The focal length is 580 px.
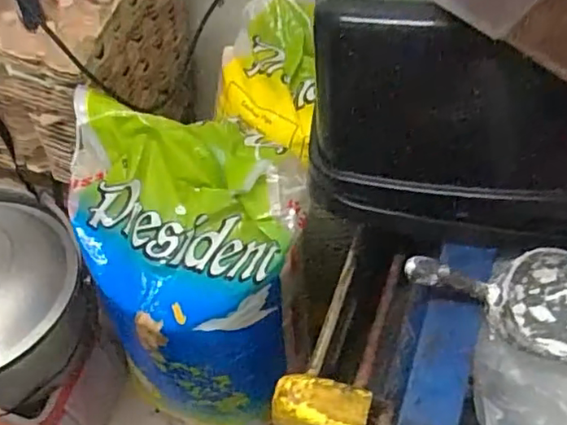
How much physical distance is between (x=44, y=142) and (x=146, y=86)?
0.543ft

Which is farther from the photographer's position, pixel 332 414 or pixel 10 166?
pixel 10 166

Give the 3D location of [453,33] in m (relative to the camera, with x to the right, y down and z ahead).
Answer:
(0.123, -0.128, 0.452)

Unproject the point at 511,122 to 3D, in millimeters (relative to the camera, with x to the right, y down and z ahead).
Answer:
(178, -69, 481)

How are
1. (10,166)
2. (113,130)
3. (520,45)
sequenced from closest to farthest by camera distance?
(520,45) < (113,130) < (10,166)

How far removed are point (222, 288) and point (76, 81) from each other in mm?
292

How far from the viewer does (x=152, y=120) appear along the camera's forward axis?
0.652 m

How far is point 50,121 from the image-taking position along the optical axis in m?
0.760

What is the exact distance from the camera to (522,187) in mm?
507

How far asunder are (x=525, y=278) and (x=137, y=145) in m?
0.418

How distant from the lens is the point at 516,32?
40.9 cm

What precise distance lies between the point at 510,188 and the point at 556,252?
0.250 feet

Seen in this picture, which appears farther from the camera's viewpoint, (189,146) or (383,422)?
(189,146)

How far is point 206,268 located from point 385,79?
289mm

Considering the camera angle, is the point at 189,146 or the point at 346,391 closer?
the point at 346,391

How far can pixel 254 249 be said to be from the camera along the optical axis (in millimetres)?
629

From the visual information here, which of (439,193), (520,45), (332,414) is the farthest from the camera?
(439,193)

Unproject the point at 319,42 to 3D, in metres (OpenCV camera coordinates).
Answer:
(0.028, -0.135, 0.492)

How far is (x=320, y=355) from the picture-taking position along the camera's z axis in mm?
608

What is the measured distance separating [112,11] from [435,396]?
1.824 ft

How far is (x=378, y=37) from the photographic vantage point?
47.1cm

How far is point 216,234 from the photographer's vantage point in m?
0.657

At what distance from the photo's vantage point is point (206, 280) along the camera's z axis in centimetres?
64.6
